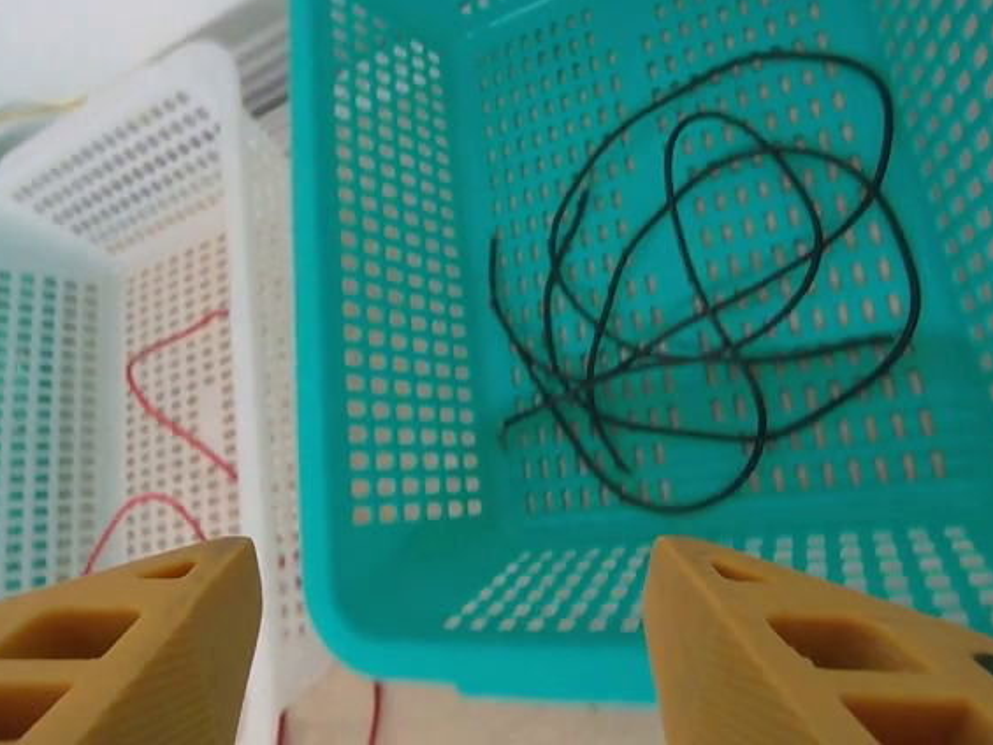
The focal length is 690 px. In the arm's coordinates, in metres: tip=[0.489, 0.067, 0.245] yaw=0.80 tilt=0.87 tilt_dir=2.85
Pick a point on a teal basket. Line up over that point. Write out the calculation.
Teal basket: at (475, 41)
Where the gripper would land: (721, 532)
Offset right in the image ~ -0.103 m
Offset up in the image ~ 0.265 m
Image right, in the arm's axes = (cos(yaw), sin(yaw)) = (cos(0.80), sin(0.80)) = (0.697, 0.717)
Image up, in the arm's axes = (-sin(yaw), cos(yaw)) = (-0.717, 0.697)
Move = offset right * image right + offset up * image up = -0.103 * (0.697, 0.717) + 0.265 * (-0.717, 0.697) = (-0.262, 0.111) m
New position = tip + move = (0.489, 0.067) + (-0.262, 0.111) = (0.227, 0.178) m
Length of the move = sqrt((-0.262)**2 + 0.111**2) = 0.285 m
Already lined up (within 0.02 m)? 0.285 >= 0.02, so no
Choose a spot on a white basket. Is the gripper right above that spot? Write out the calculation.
White basket: at (134, 222)
Where the gripper would land: (721, 532)
Offset right in the image ~ -0.355 m
Offset up in the image ~ 0.200 m
Image right, in the arm's axes = (cos(yaw), sin(yaw)) = (cos(0.80), sin(0.80)) = (0.697, 0.717)
Image up, in the arm's axes = (-sin(yaw), cos(yaw)) = (-0.717, 0.697)
Move = offset right * image right + offset up * image up = -0.355 * (0.697, 0.717) + 0.200 * (-0.717, 0.697) = (-0.391, -0.115) m
New position = tip + move = (0.489, 0.067) + (-0.391, -0.115) = (0.098, -0.048) m
Length of the move = sqrt((-0.391)**2 + (-0.115)**2) = 0.408 m
Lined up (within 0.02 m)? 0.408 >= 0.02, so no
